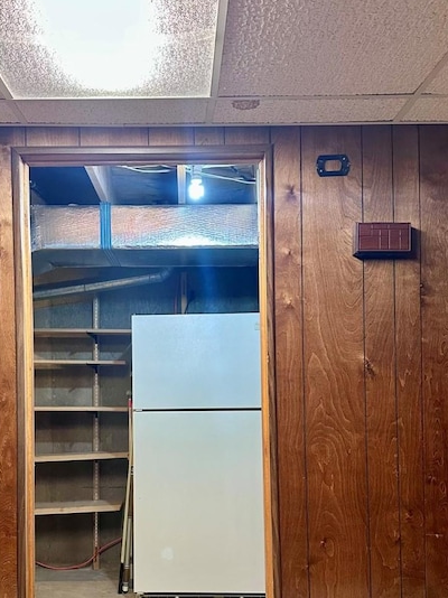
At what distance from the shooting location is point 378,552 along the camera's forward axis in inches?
77.8

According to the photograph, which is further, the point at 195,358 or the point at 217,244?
the point at 195,358

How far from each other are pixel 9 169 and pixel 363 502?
1.69 metres

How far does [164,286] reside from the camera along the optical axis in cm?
483

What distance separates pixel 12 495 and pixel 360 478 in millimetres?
1207

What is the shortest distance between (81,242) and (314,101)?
1576 mm

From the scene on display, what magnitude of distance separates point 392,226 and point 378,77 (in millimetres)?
515

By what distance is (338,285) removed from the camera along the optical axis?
6.86 ft

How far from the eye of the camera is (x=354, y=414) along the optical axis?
2035 mm

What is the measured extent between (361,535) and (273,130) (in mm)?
1441

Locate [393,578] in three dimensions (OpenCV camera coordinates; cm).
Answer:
(59, 97, 197)

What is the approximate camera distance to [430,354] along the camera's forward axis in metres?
2.08

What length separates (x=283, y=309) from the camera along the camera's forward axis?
81.5 inches

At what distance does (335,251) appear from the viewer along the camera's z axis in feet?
6.91

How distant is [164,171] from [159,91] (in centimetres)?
165

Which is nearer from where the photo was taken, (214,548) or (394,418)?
(394,418)

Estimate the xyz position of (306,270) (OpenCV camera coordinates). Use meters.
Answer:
(0.28, -0.09, 2.09)

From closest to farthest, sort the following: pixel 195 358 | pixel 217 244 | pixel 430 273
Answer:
pixel 430 273
pixel 217 244
pixel 195 358

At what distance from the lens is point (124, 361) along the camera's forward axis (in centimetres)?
461

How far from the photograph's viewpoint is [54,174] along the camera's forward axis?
3450 mm

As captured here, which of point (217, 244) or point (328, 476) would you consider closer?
point (328, 476)

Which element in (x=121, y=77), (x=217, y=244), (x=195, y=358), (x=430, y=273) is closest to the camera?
(x=121, y=77)

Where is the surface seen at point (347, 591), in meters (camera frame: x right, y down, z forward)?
(0.43, 1.01, 1.95)
